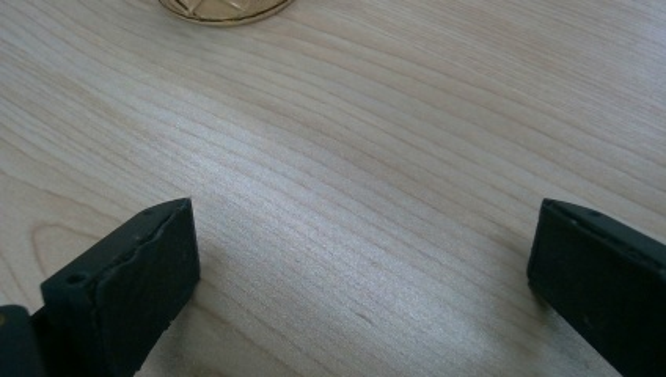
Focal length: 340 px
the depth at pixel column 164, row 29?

14.1 centimetres

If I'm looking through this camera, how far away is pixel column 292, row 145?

11.5 centimetres

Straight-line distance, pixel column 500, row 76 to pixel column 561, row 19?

4.7 centimetres

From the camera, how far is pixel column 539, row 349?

8.6 centimetres

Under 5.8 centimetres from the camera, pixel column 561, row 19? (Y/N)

N

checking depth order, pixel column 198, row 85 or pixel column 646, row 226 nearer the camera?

Pixel column 646, row 226

